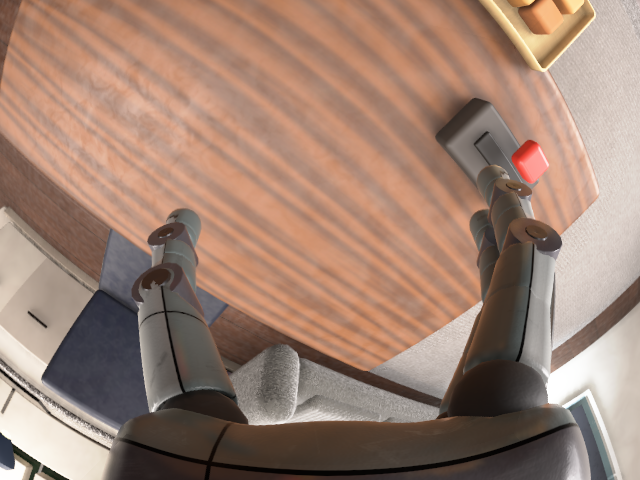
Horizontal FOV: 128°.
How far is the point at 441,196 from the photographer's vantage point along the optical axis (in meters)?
0.418

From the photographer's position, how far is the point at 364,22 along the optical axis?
284mm

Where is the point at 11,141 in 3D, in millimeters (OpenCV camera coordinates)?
(-704, -225, 348)

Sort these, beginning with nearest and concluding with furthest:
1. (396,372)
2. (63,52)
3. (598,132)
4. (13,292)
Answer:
(63,52) → (598,132) → (13,292) → (396,372)

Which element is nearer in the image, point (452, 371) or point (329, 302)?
point (329, 302)

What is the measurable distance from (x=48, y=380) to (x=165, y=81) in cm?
103.4

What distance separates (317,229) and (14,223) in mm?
2542

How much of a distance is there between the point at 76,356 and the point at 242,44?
3.665 feet

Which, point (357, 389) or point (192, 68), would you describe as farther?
point (357, 389)

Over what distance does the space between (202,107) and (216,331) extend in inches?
72.50

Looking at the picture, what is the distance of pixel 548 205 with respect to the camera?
0.411 m

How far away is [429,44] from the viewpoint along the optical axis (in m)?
0.293

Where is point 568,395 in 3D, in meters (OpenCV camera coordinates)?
(2.845, 1.780, 2.046)

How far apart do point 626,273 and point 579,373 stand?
1.410 m

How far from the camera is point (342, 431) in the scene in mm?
34

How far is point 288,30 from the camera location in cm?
29.3

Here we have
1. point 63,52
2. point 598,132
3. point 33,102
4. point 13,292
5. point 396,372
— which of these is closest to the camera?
point 63,52

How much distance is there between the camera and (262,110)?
356 millimetres

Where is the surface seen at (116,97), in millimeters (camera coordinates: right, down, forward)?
(-320, -224, 332)

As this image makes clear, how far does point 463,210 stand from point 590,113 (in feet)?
4.466

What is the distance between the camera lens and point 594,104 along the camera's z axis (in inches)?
33.59

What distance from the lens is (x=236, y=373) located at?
63.41 inches
